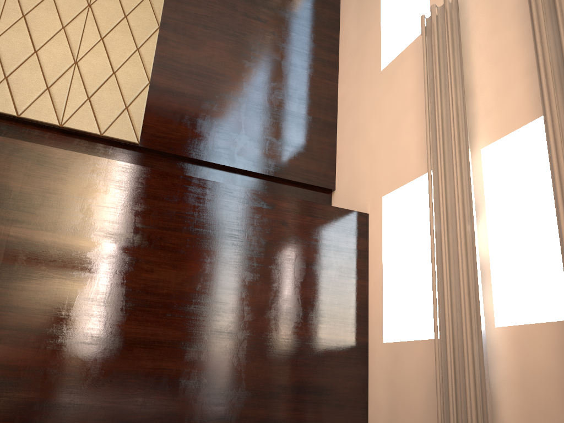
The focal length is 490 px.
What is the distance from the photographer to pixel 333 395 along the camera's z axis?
3481 millimetres

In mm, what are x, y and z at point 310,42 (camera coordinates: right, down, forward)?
(303, -1772, 5111)

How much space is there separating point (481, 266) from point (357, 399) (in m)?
1.42

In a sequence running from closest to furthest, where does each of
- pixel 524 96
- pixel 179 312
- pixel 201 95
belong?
pixel 524 96 → pixel 179 312 → pixel 201 95

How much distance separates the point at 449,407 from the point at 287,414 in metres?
1.13

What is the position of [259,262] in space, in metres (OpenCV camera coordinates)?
(-0.17, 0.37, 3.54)

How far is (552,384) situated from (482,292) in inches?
24.4

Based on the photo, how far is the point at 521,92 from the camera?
9.01 feet

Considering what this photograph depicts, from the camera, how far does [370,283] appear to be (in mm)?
3830

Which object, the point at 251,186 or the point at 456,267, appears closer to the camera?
the point at 456,267

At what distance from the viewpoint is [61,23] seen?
4070 mm

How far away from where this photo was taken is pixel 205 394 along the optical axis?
3.14 meters

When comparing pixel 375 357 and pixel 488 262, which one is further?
pixel 375 357

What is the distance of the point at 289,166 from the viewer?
4.58 meters

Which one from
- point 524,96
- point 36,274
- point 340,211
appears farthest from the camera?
point 340,211

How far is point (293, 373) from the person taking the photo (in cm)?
341

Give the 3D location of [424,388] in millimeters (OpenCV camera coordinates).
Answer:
(890, 1103, 3043)

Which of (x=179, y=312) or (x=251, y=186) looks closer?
(x=179, y=312)

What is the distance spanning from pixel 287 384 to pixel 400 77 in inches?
100

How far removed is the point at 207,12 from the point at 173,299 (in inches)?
114

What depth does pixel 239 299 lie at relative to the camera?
3.41 meters

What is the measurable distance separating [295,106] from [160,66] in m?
1.32

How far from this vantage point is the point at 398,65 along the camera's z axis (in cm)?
405
